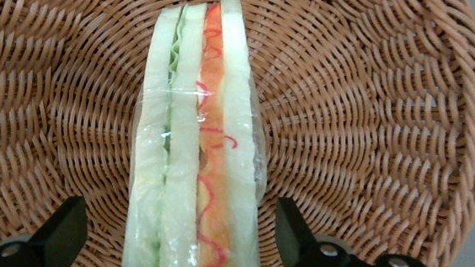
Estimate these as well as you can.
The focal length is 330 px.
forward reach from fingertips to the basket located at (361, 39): 5.2 centimetres.
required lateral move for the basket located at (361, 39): Right.
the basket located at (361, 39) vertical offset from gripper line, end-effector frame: 8.2 centimetres up.
